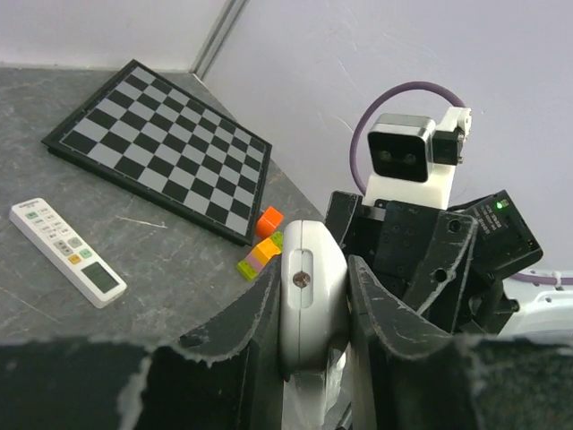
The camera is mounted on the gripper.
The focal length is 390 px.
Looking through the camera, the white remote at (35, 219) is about 43 cm away.
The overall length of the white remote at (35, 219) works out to 15 cm.
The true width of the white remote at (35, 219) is 4 cm.
